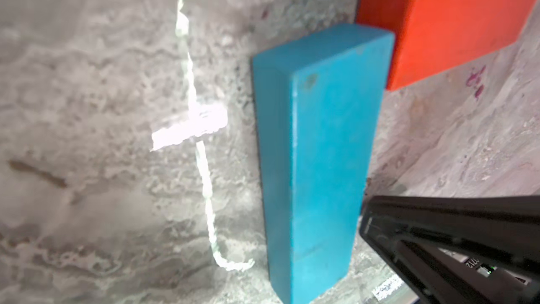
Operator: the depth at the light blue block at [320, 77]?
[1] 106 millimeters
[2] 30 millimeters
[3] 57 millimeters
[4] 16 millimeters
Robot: 3
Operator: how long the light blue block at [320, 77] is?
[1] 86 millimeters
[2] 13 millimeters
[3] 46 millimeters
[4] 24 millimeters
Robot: 1
